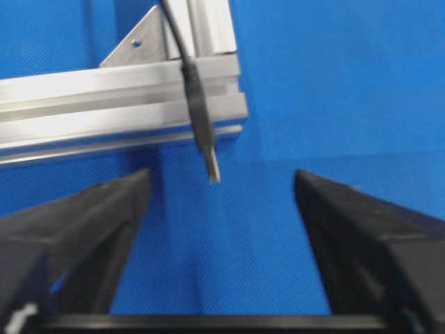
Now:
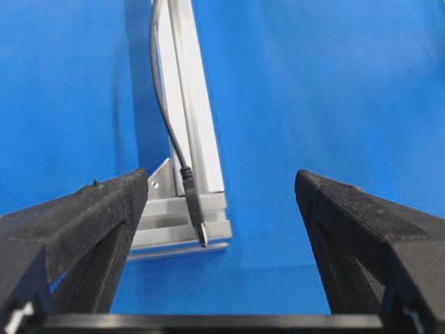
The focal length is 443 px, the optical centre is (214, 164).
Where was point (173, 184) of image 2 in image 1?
[162, 44]
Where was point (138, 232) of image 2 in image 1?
[113, 111]
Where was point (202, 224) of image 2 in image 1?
[205, 98]
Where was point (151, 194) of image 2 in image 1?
[131, 58]
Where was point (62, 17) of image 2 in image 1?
out of view
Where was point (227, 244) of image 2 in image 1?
[240, 128]
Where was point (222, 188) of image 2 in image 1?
[232, 47]
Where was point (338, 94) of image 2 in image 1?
out of view
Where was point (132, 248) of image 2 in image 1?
[107, 134]
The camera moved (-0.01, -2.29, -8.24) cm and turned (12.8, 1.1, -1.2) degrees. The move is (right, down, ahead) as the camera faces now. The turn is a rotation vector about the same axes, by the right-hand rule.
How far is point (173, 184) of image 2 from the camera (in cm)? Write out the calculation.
In image 1: (162, 44)
Lens distortion: small
Corrected for the turn = (162, 44) rotated by (-12.8, -1.1, 1.2) degrees = (157, 145)
Shift in y = 145 − 184 = -39 px
Pixels from centre = 145 − 164 = -19 px
Depth = (focal length × move down − pixels from centre × move ahead) / shift = (443 × (-2.29) − (-19) × (-8.24)) / (-39) = (-1014.47 − 156.56) / (-39) = -1171.03 / (-39) = 30.0 cm
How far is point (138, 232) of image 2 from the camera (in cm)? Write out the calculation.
In image 1: (113, 111)
Lens distortion: small
Corrected for the turn = (113, 111) rotated by (-12.8, -1.1, 1.2) degrees = (104, 208)
Shift in x = 104 − 138 = -34 px
Pixels from centre = 104 − 214 = -110 px
Depth = (focal length × move right − pixels from centre × move ahead) / shift = (443 × (-0.01) − (-110) × (-8.24)) / (-34) = (-4.43 − 906.4) / (-34) = -910.83 / (-34) = 26.8 cm
